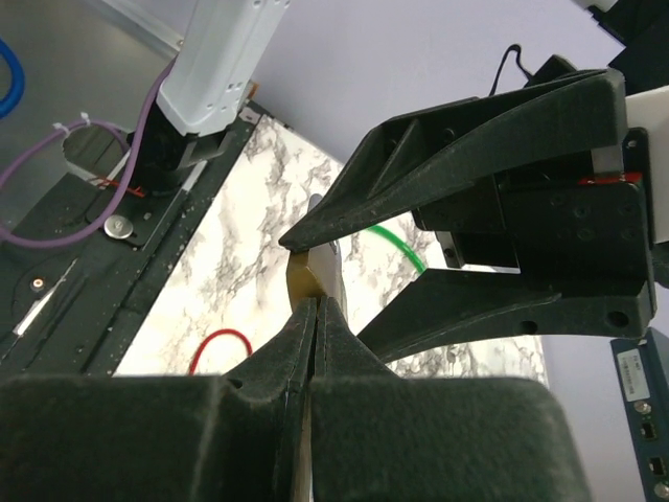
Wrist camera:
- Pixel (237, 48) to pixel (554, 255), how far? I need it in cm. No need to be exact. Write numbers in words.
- Twenty-nine centimetres.
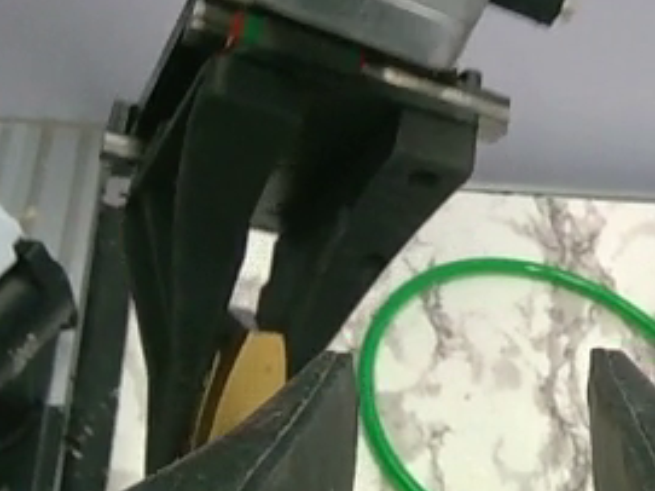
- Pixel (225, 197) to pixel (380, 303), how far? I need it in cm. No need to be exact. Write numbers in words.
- Fifty-two centimetres.
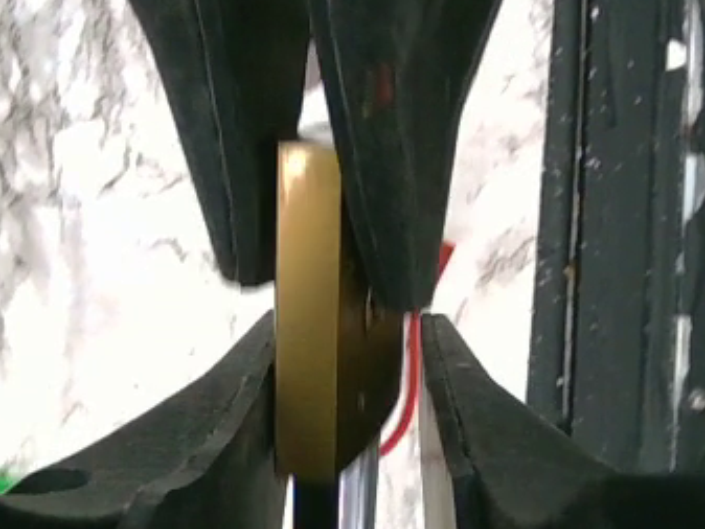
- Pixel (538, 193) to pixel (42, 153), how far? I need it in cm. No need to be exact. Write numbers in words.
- Twenty-eight centimetres.
